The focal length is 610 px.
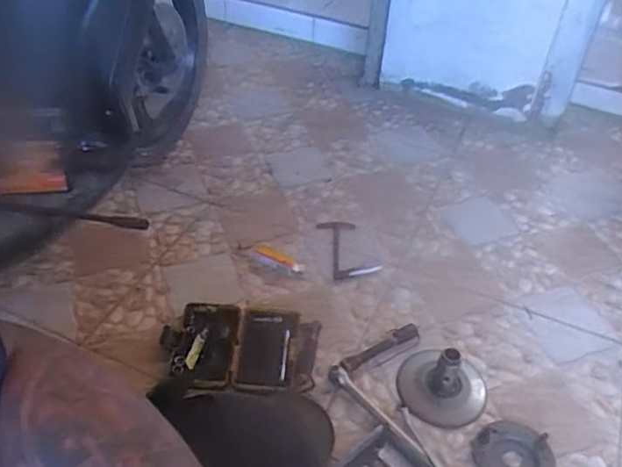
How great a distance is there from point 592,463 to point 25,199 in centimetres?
86.8

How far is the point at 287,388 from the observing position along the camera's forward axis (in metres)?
0.91

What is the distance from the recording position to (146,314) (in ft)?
3.29

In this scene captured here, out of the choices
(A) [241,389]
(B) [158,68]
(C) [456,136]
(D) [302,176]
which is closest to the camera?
(A) [241,389]

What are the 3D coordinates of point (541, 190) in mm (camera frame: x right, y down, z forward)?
(490, -92, 1298)

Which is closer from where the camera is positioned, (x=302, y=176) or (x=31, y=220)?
(x=31, y=220)

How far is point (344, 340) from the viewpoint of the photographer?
991 mm

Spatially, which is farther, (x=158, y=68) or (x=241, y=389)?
(x=158, y=68)

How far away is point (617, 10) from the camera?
4.284 feet

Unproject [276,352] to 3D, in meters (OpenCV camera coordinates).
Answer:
(-0.054, 0.186, 0.949)

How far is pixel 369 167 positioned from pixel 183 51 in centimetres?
46.0

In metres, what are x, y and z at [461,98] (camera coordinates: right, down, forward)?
(0.365, -0.328, 1.484)

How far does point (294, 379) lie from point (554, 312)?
0.48m

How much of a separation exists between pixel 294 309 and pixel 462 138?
2.155 feet

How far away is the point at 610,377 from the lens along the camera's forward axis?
97.2cm

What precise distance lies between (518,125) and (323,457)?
97.8 centimetres

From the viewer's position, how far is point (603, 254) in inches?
46.05

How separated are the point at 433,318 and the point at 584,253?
1.167ft

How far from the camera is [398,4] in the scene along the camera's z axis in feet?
4.54

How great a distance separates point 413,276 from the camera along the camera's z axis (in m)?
1.11

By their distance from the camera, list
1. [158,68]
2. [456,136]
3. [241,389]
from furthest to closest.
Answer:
[456,136] → [158,68] → [241,389]

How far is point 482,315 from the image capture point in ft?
3.42

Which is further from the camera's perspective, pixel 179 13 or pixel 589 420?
pixel 179 13
